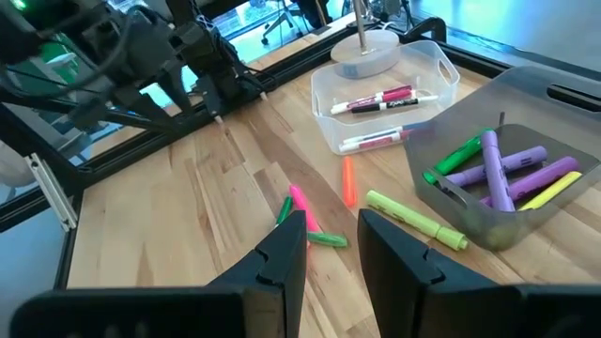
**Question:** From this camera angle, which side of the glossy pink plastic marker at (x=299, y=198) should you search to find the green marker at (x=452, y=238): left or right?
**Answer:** right

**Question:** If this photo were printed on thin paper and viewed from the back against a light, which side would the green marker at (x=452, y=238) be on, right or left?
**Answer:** left

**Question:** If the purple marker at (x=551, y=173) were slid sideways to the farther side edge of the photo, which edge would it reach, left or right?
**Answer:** left

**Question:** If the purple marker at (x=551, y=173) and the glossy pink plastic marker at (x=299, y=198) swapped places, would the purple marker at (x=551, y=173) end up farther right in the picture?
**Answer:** no

